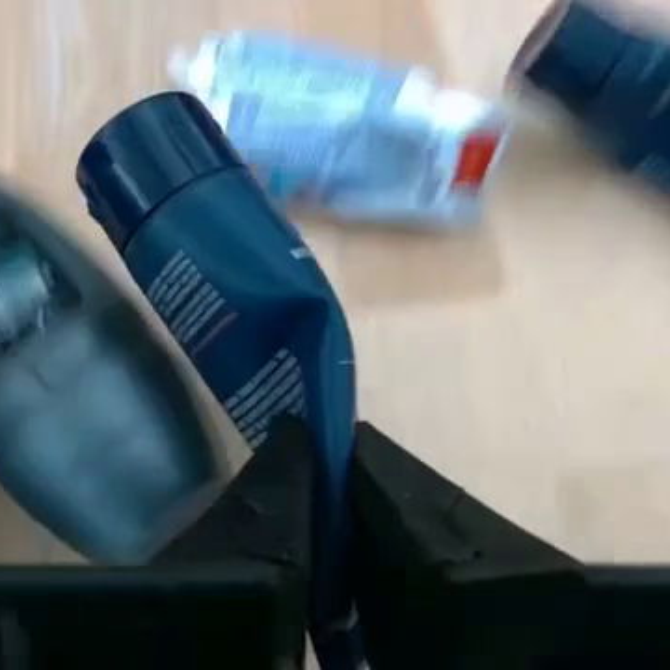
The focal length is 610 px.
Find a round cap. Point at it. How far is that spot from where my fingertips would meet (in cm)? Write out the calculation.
Where the fingertips would meet: pixel (319, 443), depth ~ 10.9 cm
Round cap: pixel (159, 147), depth ~ 10.3 cm
Ahead = object depth - fingertip depth = 10.3 - 10.9 = -0.6 cm
Right of the fingertips ~ -2.8 cm
Down from the fingertips ~ -5.1 cm
Total distance = sqrt(ahead**2 + right**2 + down**2) = sqrt((-0.6)**2 + (-2.8)**2 + (-5.1)**2) = 5.8 cm
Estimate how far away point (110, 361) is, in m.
0.119
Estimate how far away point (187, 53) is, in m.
0.198
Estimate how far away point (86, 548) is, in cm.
11.3
